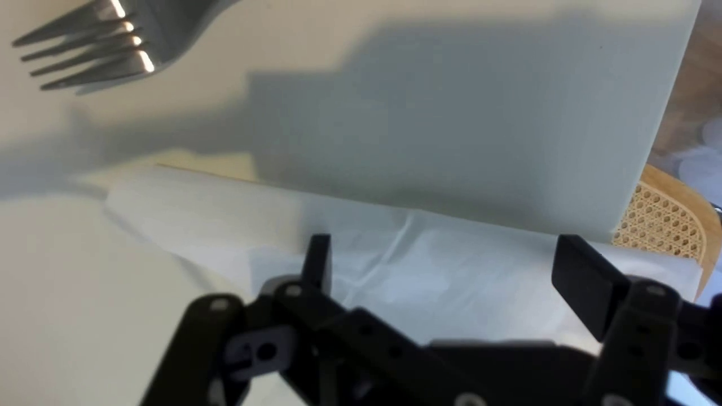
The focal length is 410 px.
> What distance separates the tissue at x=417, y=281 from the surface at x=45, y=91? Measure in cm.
16.1
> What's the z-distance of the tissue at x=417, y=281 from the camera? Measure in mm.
167
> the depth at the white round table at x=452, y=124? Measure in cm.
16.1
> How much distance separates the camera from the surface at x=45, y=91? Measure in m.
0.158
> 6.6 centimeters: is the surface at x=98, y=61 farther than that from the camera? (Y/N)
Y
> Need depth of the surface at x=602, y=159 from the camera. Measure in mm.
164
